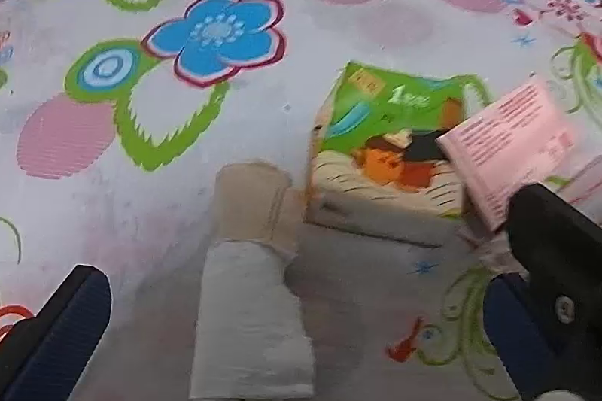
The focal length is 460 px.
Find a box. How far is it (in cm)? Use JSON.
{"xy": [380, 175], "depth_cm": 15.9}
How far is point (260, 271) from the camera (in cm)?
14.2
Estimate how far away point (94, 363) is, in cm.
13.4
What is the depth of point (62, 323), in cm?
8.3
